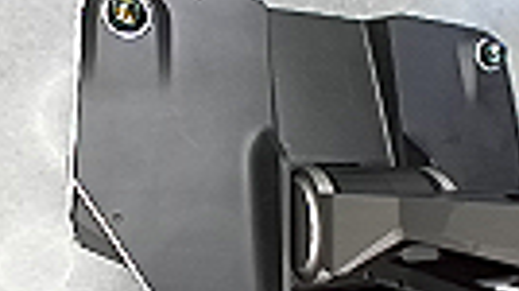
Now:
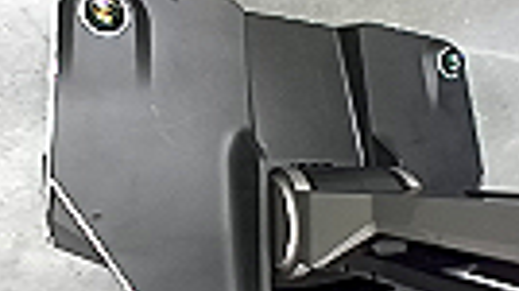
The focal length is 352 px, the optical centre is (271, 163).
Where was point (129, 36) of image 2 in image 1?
[151, 36]
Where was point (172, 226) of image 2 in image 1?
[192, 228]
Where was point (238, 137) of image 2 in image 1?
[261, 137]
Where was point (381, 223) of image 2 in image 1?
[409, 228]
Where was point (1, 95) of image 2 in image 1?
[37, 96]
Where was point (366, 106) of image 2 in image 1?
[396, 104]
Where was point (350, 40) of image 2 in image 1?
[378, 33]
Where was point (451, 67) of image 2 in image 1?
[490, 59]
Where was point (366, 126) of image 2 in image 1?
[396, 124]
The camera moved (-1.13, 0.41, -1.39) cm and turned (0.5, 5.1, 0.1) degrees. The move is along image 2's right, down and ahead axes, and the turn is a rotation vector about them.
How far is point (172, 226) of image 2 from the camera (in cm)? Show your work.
In image 1: (192, 228)
Lens distortion: small
Without the rotation = (192, 228) rotated by (-0.5, -5.1, -0.1) degrees = (158, 233)
Shift in x = 158 - 172 = -14 px
Pixels from centre = 158 - 271 = -113 px
Depth = (focal length · move right - pixels from centre · move ahead) / shift = (352 · (-1.13) - (-113) · (-1.39)) / (-14) = (-397.76 - 157.07) / (-14) = -554.83 / (-14) = 39.6 cm
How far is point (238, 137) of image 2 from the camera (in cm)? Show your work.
In image 1: (261, 137)
Lens distortion: small
Without the rotation = (261, 137) rotated by (-0.5, -5.1, -0.1) degrees = (229, 140)
Shift in x = 229 - 238 = -9 px, too small to triangulate
Estimated depth ≈ 43.8 cm
